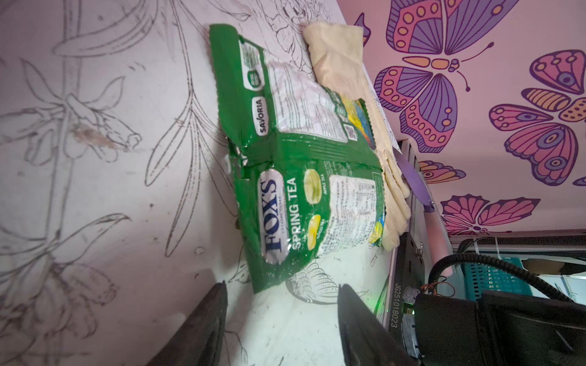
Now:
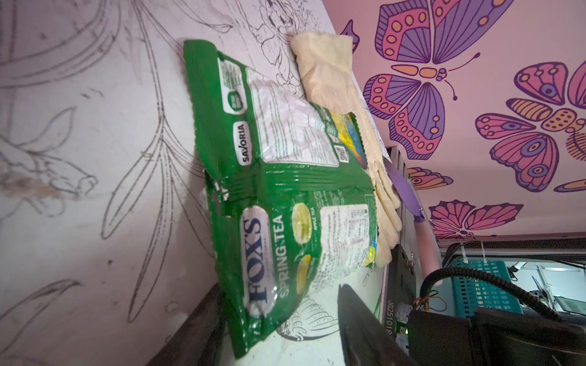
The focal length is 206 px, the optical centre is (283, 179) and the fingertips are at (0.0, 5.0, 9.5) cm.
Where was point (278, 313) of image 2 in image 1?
[291, 263]
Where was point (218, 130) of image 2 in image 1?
[238, 104]
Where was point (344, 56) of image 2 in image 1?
[355, 47]
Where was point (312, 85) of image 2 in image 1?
[323, 72]
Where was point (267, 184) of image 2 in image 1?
[282, 150]
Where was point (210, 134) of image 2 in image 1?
[232, 107]
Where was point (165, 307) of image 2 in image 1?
[194, 250]
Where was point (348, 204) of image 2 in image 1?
[356, 177]
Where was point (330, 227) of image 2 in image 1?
[338, 194]
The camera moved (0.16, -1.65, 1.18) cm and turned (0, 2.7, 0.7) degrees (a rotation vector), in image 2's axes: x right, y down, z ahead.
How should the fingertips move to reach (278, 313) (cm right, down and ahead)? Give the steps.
In image 1: (291, 263)
Lens distortion: small
Corrected for the turn = (291, 263) rotated by (0, -2.7, -0.7) degrees = (282, 263)
Parallax in y = 263 − 313 = -50 px
Pixels from centre = 263 − 179 = 84 px
Depth = (focal length × move down − pixels from centre × move ahead) / parallax = (206 × (-1.65) − 84 × 1.18) / (-50) = (-339.9 − 99.12) / (-50) = -439.02 / (-50) = 8.8 cm
Right of the camera ≈ -0.2 cm
Down from the camera ≈ 5.4 cm
Offset = (right, down, depth) − fingertips = (-0.2, 5.4, 8.8) − (0.0, 5.0, 9.5) = (-0.2, 0.4, -0.7) cm
Is that point where the fingertips would close? yes
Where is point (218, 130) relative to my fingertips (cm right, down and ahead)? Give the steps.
In image 1: (238, 104)
Lens distortion: small
Corrected for the turn = (238, 104) rotated by (0, -2.7, -0.7) degrees = (227, 104)
Parallax in y = 104 − 130 = -26 px
Pixels from centre = 104 − 179 = -75 px
Depth = (focal length × move down − pixels from centre × move ahead) / parallax = (206 × (-1.65) − (-75) × 1.18) / (-26) = (-339.9 − (-88.5)) / (-26) = -251.4 / (-26) = 9.7 cm
Right of the camera ≈ -3.1 cm
Down from the camera ≈ -2.1 cm
Offset = (right, down, depth) − fingertips = (-3.1, -2.1, 9.7) − (0.0, 5.0, 9.5) = (-3.1, -7.1, 0.2) cm
Is that point where the fingertips would close? no
